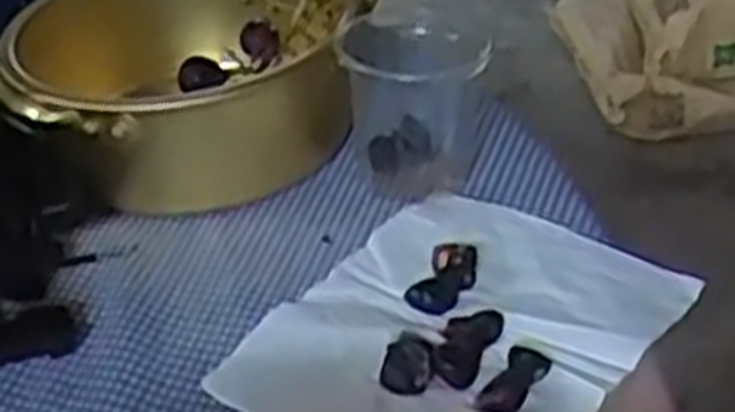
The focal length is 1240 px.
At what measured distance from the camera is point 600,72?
2289mm

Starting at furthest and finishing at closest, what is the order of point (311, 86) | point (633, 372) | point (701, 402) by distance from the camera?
point (701, 402), point (311, 86), point (633, 372)

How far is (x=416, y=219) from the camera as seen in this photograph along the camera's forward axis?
571 mm

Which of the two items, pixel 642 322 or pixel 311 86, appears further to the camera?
pixel 311 86

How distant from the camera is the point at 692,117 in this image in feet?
7.185

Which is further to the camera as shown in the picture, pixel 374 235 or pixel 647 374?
pixel 374 235

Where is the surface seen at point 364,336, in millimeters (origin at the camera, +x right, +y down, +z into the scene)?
(-1, 52, 498)

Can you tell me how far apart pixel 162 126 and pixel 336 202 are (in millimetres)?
90

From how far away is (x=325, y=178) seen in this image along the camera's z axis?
0.613m

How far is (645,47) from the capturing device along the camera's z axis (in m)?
2.264

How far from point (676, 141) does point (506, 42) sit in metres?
0.478

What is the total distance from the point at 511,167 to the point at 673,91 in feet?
5.417

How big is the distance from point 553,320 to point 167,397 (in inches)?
6.19

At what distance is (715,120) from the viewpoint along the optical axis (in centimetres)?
216.1

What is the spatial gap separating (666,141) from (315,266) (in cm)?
165.6

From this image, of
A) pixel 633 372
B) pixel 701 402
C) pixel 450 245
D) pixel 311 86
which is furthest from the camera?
pixel 701 402

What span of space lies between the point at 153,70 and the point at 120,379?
0.836 ft

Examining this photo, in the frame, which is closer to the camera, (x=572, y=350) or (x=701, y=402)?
(x=572, y=350)

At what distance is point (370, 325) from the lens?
1.648 ft

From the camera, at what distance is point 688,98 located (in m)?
2.176

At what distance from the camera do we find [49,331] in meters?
0.526

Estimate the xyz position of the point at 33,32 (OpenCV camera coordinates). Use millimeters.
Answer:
(-164, -86, 615)

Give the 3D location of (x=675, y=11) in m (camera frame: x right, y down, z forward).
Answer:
(0.545, -0.345, 2.185)
